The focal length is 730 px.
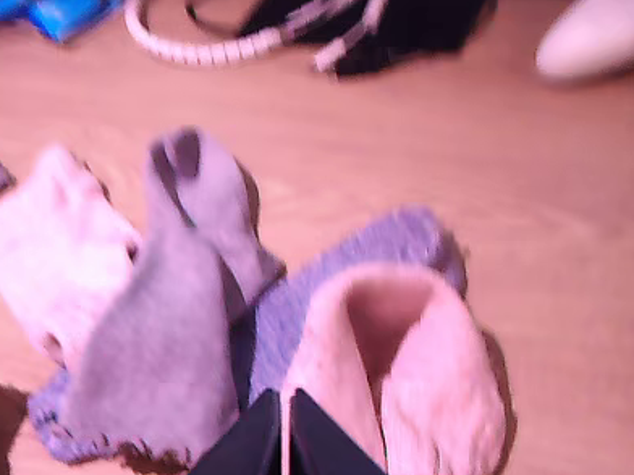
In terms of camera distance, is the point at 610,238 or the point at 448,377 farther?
the point at 610,238

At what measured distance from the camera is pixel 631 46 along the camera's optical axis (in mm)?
454

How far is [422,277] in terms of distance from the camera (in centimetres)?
32.1

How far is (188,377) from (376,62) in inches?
11.56

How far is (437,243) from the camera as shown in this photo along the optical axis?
36.4 centimetres

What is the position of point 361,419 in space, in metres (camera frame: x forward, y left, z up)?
(0.282, -0.017, -0.070)

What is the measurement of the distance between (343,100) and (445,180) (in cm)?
10.9

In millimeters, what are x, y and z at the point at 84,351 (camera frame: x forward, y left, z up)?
(315, 102, -50)

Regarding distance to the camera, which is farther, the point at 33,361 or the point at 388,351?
the point at 33,361

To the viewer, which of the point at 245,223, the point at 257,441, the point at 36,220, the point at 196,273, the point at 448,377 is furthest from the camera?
the point at 36,220

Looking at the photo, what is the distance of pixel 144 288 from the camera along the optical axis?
1.136 feet

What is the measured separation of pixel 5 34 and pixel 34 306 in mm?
361

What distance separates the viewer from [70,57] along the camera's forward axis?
61.5 cm

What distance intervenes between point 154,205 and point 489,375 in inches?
8.05

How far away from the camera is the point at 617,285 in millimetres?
366

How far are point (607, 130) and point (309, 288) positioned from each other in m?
0.204

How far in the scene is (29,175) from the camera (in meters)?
0.512

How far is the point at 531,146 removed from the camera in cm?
44.6

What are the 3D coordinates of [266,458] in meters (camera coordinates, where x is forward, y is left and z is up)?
(0.102, 0.007, -0.031)

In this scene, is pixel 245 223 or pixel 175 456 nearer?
pixel 175 456

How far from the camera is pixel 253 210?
0.448 metres

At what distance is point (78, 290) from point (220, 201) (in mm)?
98

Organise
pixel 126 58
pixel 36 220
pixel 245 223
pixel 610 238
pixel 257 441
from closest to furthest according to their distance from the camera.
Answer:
pixel 257 441 → pixel 610 238 → pixel 245 223 → pixel 36 220 → pixel 126 58
